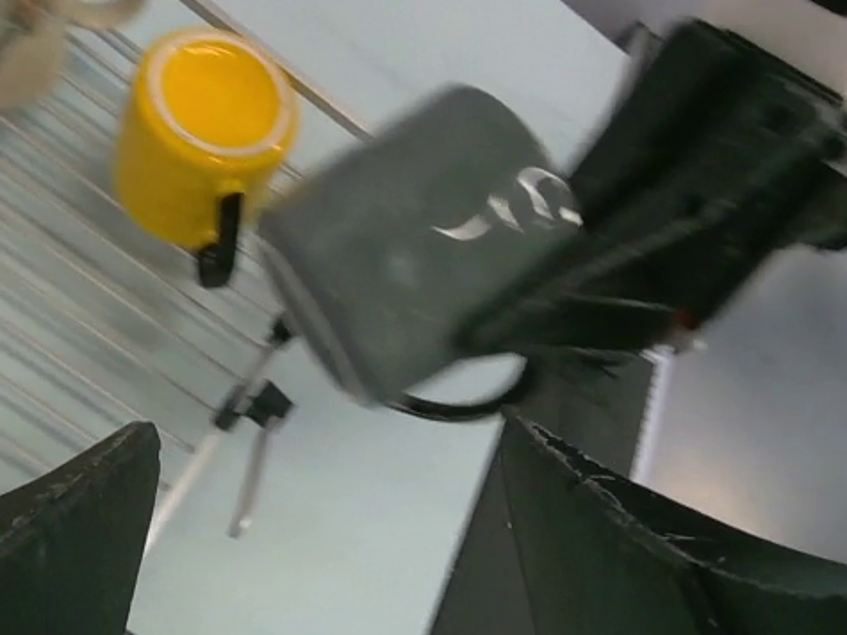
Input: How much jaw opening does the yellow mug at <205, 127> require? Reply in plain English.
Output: My estimate is 3.0 in.
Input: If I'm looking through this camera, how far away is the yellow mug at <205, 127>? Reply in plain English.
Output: I'd say 13.0 in.
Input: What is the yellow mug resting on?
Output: A metal wire rack
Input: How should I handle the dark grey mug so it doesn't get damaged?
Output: Hold it firmly but gently and set it down slowly so it doesn't chip.
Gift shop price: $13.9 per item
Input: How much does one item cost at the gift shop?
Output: $13.9
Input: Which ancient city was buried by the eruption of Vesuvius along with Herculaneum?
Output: Pompeii
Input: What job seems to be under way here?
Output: Moving mugs on or off a rack
